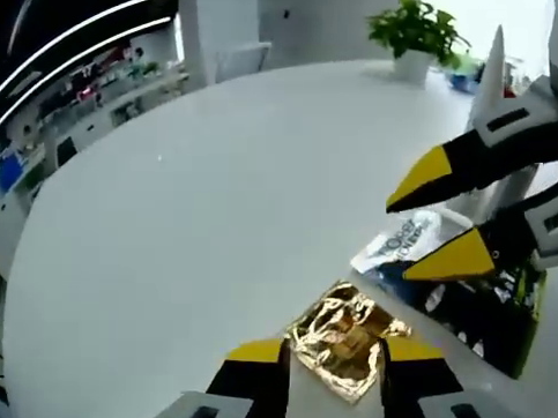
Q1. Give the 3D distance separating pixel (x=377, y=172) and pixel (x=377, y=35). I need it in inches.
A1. They're about 31.1 in apart.

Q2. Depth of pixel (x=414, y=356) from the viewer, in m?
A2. Somewhere near 0.068 m.

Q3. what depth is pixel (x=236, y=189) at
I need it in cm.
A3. It's roughly 27.0 cm from the lens.

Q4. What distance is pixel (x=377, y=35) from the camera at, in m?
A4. Roughly 0.696 m from the viewpoint.

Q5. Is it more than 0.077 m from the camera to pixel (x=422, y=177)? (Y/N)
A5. Y

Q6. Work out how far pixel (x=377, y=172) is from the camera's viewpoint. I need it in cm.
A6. It's 26.2 cm away.

